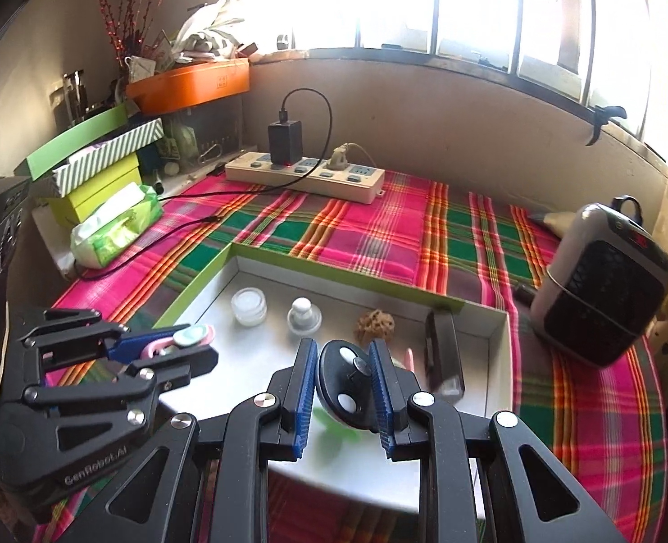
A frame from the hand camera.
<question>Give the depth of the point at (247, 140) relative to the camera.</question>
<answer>56.4 centimeters</answer>
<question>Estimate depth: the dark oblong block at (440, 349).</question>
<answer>16.7 centimeters</answer>
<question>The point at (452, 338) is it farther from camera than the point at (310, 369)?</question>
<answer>Yes</answer>
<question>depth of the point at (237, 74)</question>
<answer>41.0 centimeters</answer>
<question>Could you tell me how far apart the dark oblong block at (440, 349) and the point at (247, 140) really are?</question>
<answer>59.4 centimeters</answer>
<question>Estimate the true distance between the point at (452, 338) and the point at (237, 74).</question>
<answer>55.5 centimeters</answer>
